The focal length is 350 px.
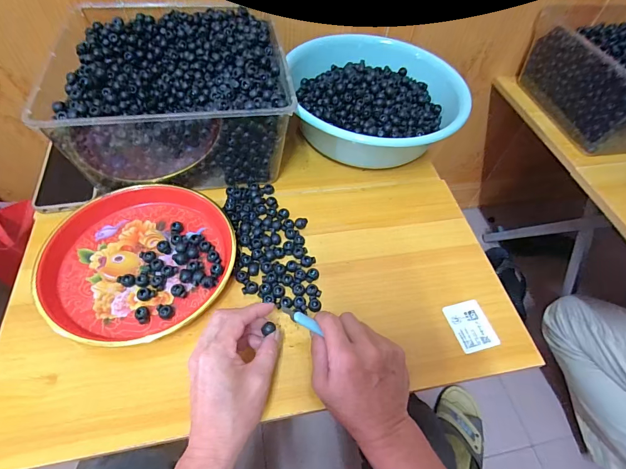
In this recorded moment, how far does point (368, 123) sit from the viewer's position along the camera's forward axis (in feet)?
1.707

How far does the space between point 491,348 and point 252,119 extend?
1.282 ft

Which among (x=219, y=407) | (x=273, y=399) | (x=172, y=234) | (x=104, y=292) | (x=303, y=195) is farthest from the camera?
(x=303, y=195)

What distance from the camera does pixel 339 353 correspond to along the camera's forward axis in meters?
0.331

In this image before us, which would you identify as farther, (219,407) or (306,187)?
(306,187)

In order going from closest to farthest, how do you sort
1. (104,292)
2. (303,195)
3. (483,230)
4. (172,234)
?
1. (104,292)
2. (172,234)
3. (303,195)
4. (483,230)

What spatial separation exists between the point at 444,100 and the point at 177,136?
408 millimetres

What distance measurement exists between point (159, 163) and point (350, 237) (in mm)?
265

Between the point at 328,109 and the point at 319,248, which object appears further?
the point at 328,109

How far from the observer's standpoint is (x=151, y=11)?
51.5 centimetres

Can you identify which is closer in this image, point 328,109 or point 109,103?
point 109,103

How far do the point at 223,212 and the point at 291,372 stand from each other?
22.2 centimetres

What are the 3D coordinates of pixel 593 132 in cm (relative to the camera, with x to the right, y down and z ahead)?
(45.1, -16.4, 56.6)

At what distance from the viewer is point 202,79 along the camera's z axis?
0.504 metres

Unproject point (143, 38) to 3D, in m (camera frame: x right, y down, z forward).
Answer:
(-0.249, -0.288, 0.516)

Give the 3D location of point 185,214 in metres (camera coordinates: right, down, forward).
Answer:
(-0.174, -0.028, 0.480)

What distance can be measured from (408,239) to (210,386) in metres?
0.308

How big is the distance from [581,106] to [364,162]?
0.368 meters

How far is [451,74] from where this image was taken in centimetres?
53.2

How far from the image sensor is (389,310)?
42.7cm

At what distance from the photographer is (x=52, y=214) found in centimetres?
46.3

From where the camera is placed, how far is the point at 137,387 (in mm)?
365

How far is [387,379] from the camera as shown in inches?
13.42
